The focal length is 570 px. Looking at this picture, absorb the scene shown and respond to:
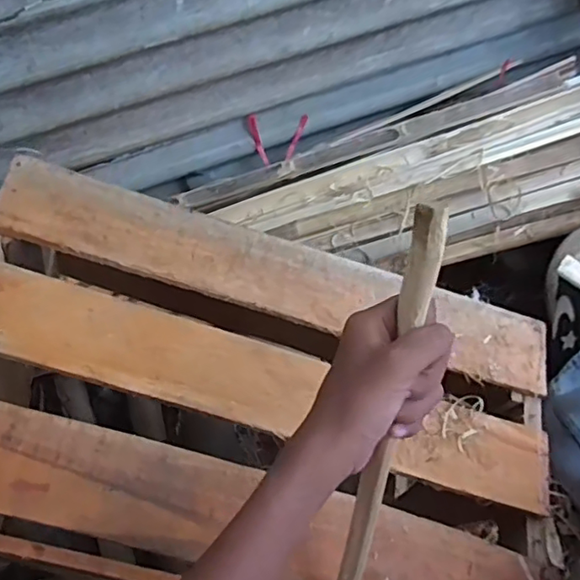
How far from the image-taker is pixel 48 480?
408mm

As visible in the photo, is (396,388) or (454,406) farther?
(454,406)

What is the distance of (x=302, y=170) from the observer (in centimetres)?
90.2

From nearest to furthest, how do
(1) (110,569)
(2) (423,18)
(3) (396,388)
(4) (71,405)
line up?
(3) (396,388) → (1) (110,569) → (4) (71,405) → (2) (423,18)

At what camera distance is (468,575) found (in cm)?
49.2

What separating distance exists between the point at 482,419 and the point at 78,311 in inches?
15.63

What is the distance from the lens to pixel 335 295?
58.8 cm

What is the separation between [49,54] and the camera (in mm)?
745

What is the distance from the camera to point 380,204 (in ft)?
2.79

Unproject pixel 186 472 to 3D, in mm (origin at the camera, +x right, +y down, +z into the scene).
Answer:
(-88, 155, 451)

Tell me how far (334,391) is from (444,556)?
0.25 metres

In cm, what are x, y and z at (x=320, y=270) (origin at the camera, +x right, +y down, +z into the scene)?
(2.6, -1.5, 59.5)

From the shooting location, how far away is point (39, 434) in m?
0.42

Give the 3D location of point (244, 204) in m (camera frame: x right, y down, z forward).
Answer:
(-0.079, -0.126, 0.915)

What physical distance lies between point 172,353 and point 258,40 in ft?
1.83

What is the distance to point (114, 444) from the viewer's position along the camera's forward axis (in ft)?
1.44

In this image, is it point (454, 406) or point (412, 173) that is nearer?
point (454, 406)

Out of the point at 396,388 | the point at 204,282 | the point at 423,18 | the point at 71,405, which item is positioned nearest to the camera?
the point at 396,388

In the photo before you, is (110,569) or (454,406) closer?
(110,569)

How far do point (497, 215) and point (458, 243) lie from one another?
59 millimetres

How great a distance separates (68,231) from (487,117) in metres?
0.66

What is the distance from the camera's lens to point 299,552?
1.495 ft

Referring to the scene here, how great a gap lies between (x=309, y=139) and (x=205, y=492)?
721 millimetres
